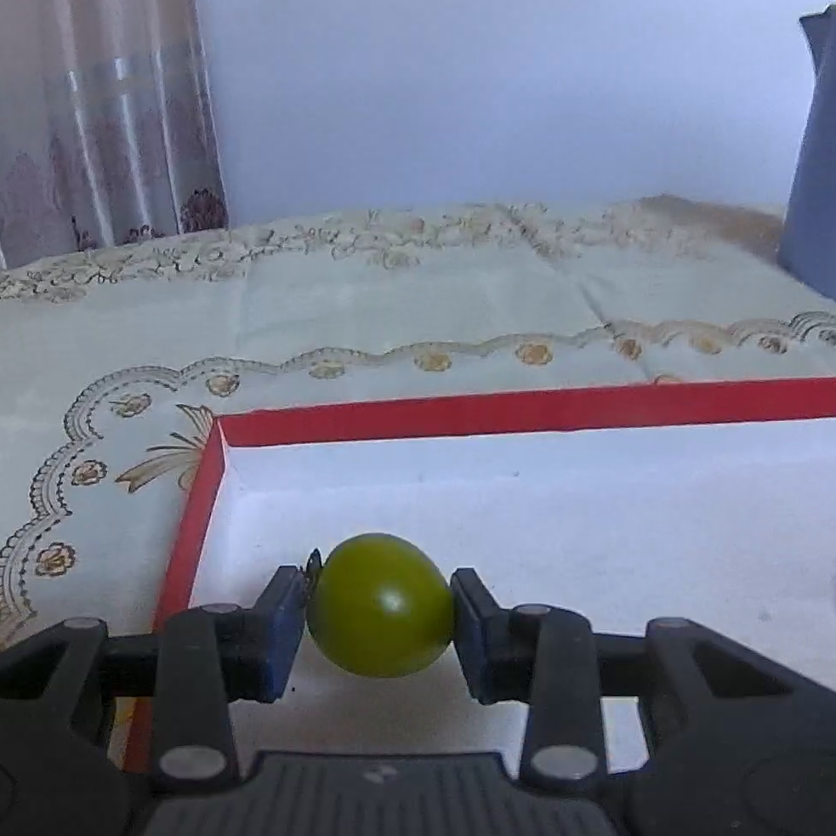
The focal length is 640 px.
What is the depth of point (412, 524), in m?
0.220
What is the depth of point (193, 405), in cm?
29.4
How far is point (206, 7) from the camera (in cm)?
95.3
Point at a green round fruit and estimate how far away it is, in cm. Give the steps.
Location: (380, 607)
Edge pixels: (318, 576), (448, 641)
Apparent size = sqrt((448 - 318)^2 + (641 - 576)^2) = 145 px
True size ≈ 3.2 cm
Distance from the camera = focal length * true size / apparent size = 640 * 3.2 / 145 = 14.1 cm
